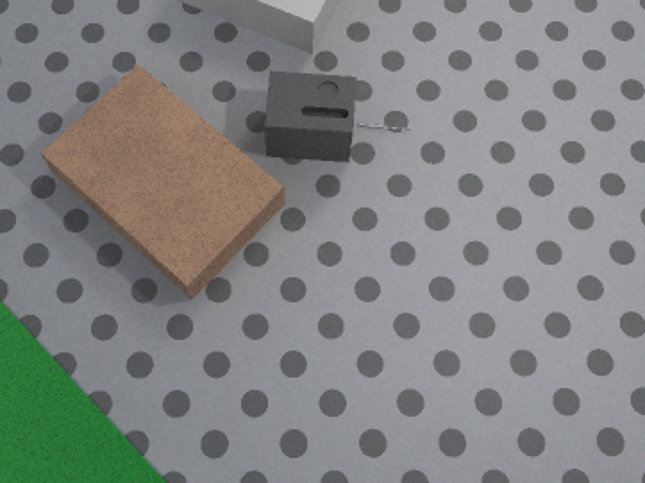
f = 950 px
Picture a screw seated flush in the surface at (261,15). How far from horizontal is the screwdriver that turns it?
0°

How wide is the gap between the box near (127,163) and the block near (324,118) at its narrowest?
2.6 cm

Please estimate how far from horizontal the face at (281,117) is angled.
2°

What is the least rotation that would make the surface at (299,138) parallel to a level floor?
90°

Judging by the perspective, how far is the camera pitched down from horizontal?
71°

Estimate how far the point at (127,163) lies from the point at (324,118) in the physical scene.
19.6 cm

